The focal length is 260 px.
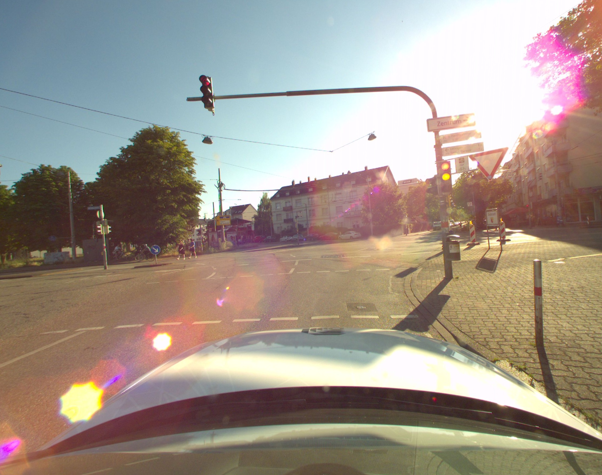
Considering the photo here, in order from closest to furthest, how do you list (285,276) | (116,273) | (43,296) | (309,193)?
(285,276) → (43,296) → (116,273) → (309,193)

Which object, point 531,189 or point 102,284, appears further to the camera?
point 531,189

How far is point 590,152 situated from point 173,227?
5064cm

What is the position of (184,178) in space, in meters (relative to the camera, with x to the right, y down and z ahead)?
(-12.98, -6.57, 30.11)

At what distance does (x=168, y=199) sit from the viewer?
96.6 feet

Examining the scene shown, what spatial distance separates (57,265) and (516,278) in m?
40.4

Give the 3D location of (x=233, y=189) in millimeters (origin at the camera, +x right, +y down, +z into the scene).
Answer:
(-8487, -6042, 33538)

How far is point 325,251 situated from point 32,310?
13.2 metres

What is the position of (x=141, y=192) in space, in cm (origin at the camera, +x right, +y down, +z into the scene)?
(-1741, -491, 2980)

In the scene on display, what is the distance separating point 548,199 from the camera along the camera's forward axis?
3093 cm

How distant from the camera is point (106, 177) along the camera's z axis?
28384 mm

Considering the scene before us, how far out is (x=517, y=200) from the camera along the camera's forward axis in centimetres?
5533

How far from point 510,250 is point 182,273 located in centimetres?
1403

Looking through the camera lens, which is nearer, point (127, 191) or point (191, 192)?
point (127, 191)

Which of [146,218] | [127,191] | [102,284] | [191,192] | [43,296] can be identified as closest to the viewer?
[43,296]

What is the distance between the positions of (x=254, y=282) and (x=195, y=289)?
1.68m

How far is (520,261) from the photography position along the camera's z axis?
761 cm

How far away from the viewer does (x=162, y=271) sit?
13.6 metres

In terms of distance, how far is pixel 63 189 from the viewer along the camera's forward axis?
3767 cm

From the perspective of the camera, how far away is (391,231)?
42.3 m

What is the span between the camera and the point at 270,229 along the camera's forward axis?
254 feet

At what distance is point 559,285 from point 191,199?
114ft

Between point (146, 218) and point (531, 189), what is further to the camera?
point (531, 189)
